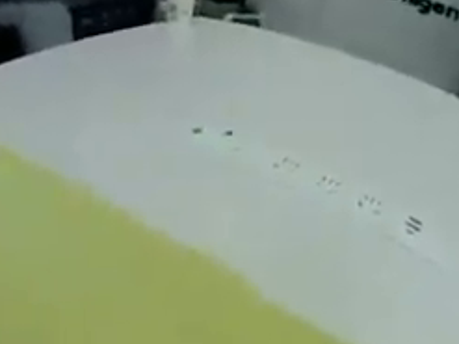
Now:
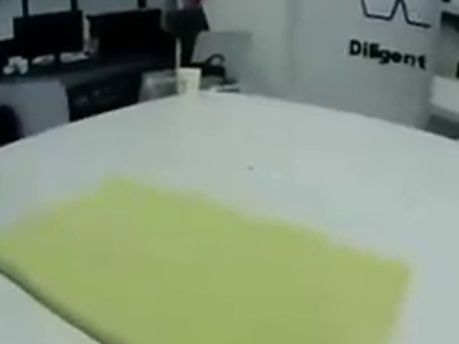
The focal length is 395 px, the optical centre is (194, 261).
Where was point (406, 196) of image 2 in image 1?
[412, 197]
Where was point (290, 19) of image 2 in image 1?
out of view
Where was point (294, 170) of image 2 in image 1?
[257, 136]
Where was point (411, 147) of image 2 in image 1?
[437, 117]
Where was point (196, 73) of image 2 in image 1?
out of view
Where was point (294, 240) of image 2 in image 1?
[189, 278]
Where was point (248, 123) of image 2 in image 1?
[230, 62]
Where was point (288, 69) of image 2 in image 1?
[318, 5]
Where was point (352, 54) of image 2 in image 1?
out of view
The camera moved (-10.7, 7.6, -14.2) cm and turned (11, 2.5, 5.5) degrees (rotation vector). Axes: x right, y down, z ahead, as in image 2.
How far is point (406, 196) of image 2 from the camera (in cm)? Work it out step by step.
Match in image 1: (412, 197)
Lens distortion: too large to triangulate
Estimated depth ≈ 48.5 cm
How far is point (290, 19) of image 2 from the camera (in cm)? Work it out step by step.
Match in image 1: out of view, so can't triangulate
Estimated depth ≈ 217.8 cm
